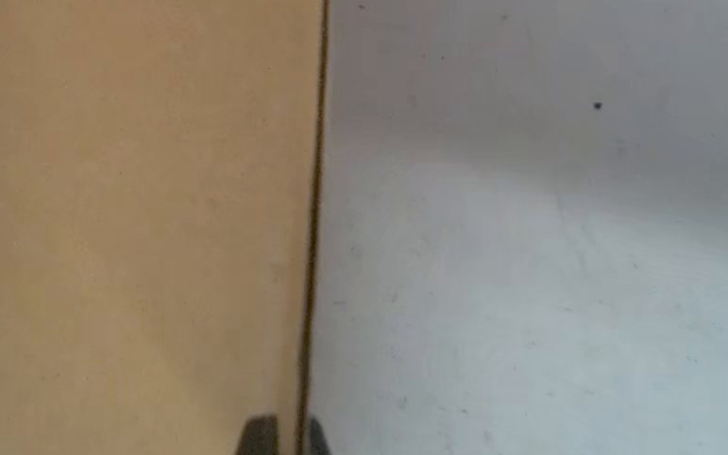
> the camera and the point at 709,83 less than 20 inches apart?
yes
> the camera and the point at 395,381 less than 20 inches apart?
yes
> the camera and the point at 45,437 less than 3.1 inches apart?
no
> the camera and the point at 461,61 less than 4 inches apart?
no
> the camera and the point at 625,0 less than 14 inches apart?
yes
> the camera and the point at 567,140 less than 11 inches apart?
yes
